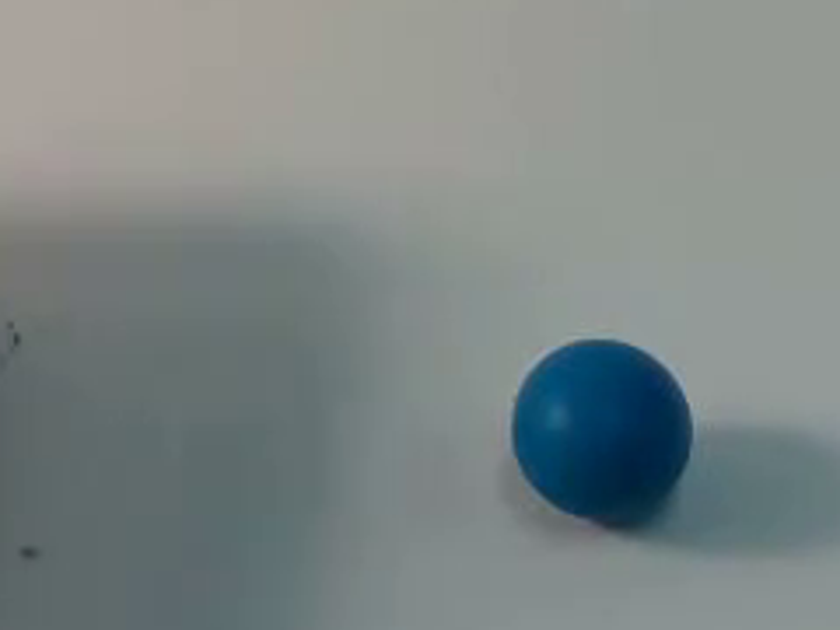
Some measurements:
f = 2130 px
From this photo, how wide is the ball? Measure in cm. 4.3
